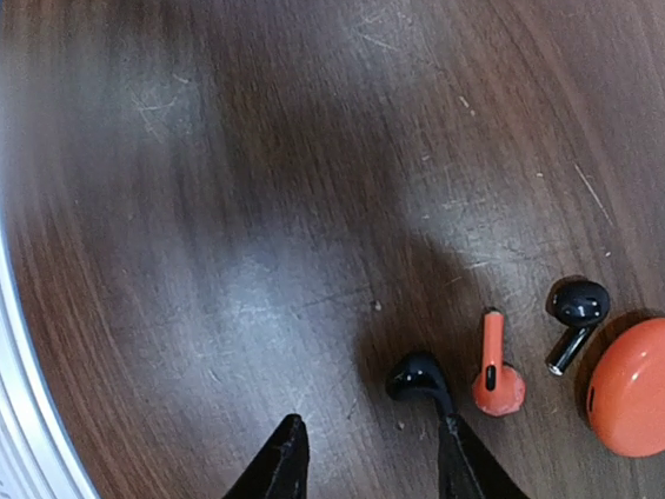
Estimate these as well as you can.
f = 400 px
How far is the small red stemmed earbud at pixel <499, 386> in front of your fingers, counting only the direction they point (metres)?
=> Close to 0.017 metres.
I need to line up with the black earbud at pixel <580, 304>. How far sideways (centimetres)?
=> Best guess: 6.4 centimetres right.
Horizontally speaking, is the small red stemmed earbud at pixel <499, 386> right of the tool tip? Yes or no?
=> yes
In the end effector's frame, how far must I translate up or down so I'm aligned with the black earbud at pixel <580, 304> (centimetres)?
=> The gripper should go 2.1 centimetres up.
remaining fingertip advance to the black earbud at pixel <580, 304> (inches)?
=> Close to 1.0 inches.
